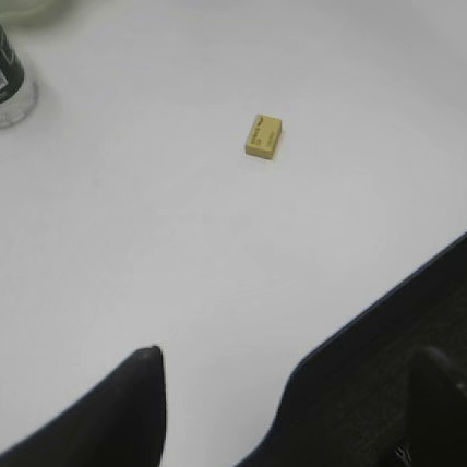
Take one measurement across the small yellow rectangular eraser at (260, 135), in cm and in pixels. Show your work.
Actual size ≈ 2.1 cm
Edge pixels: (250, 132), (277, 141)
Apparent size = sqrt((277 - 250)^2 + (141 - 132)^2) = 28 px
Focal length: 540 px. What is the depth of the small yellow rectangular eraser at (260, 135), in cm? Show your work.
Depth = focal length * actual size / apparent size = 540 * 2.1 / 28 = 40.5 cm
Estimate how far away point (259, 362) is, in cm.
32.9
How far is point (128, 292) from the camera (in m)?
0.349
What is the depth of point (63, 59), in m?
0.448
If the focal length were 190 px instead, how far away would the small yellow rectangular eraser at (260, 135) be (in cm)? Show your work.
Depth = focal length * actual size / apparent size = 190 * 2.1 / 28 = 14.2 cm
